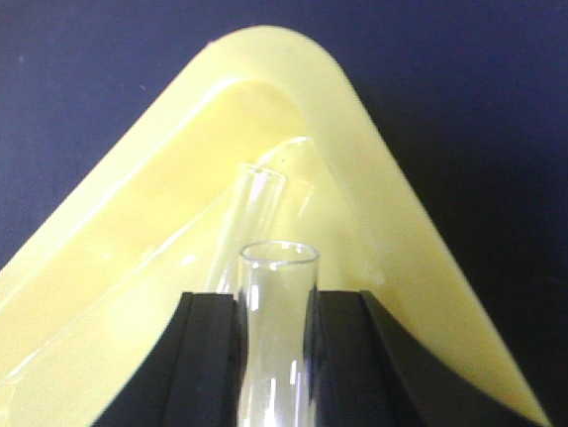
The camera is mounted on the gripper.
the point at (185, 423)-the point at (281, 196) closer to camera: point at (185, 423)
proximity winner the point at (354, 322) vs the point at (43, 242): point at (354, 322)
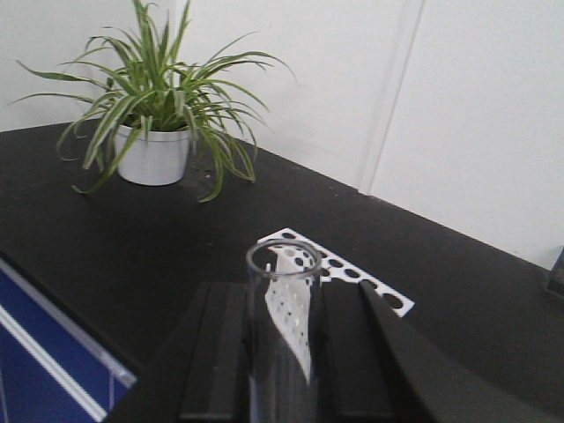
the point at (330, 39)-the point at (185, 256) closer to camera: point at (185, 256)
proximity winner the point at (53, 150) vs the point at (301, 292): point at (301, 292)
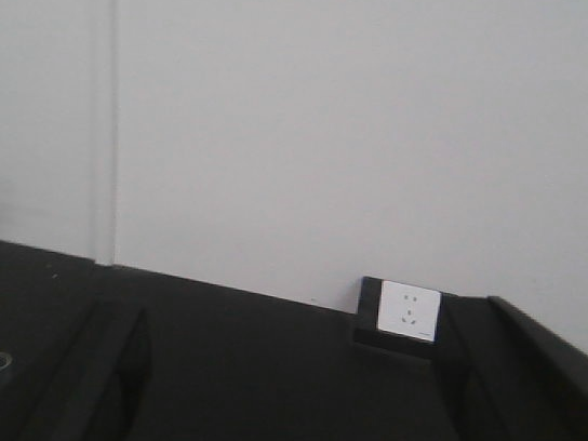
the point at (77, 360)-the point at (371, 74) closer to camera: point at (77, 360)
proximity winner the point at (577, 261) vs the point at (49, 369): point at (49, 369)
